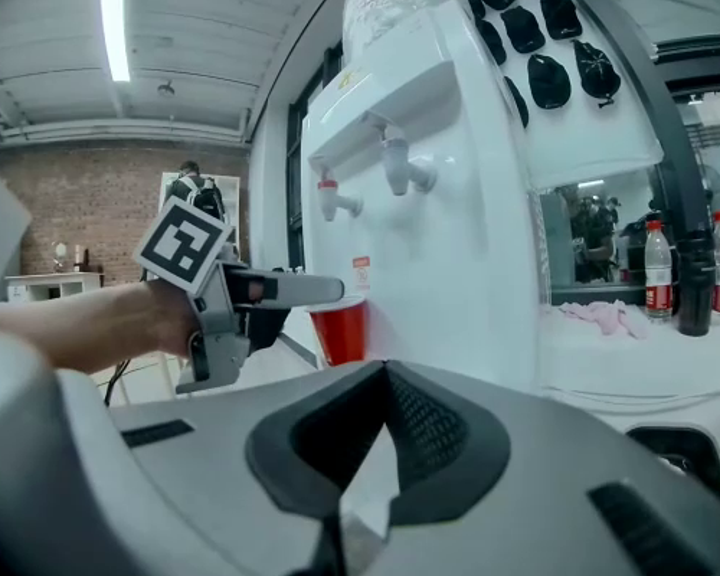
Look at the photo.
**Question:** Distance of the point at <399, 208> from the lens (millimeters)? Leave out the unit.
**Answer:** 223

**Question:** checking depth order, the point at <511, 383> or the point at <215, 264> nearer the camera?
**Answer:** point at <511, 383>

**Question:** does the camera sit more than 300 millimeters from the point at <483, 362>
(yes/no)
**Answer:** no

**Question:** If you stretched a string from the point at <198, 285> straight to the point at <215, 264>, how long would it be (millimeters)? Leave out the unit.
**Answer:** 22

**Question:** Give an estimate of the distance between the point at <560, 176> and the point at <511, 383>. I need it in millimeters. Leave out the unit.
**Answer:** 752

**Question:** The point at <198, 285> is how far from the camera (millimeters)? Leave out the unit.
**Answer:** 152

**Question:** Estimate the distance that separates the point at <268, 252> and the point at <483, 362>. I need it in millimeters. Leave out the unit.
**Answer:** 2270

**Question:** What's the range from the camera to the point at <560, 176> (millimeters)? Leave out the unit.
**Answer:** 461

